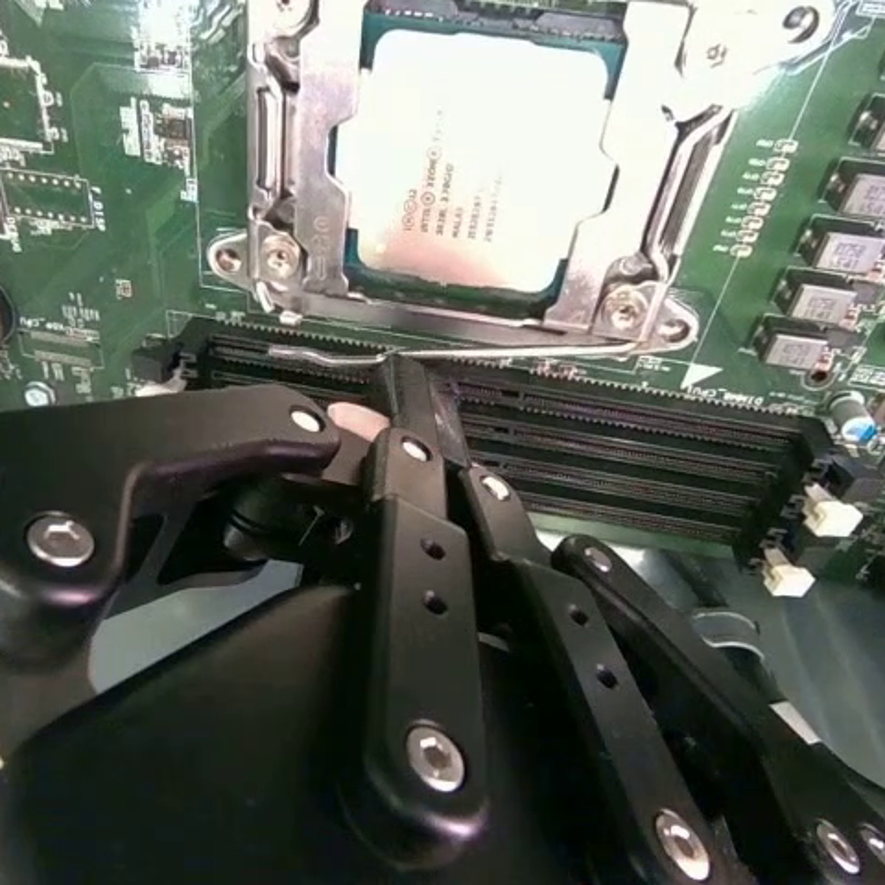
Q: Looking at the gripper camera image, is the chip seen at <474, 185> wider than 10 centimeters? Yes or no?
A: No.
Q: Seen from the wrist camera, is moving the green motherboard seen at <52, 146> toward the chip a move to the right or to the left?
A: right
